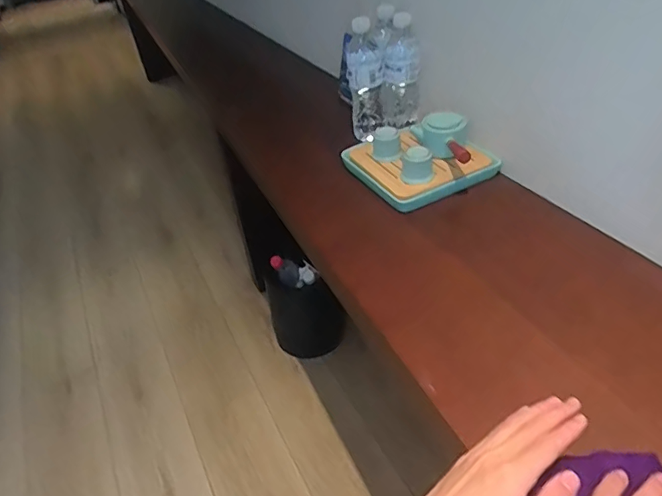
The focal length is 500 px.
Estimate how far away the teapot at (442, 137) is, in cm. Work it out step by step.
Opposite edges: (410, 130), (467, 130)
Actual size ~ 9.5 cm
Size in pixels = 467 - 410 = 57 px
Depth = focal length * actual size / size in pixels = 500 * 9.5 / 57 = 83.3 cm
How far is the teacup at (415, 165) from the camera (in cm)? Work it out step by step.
Opposite edges: (417, 144), (417, 184)
Actual size ~ 6.4 cm
Size in pixels = 184 - 144 = 40 px
Depth = focal length * actual size / size in pixels = 500 * 6.4 / 40 = 80.0 cm
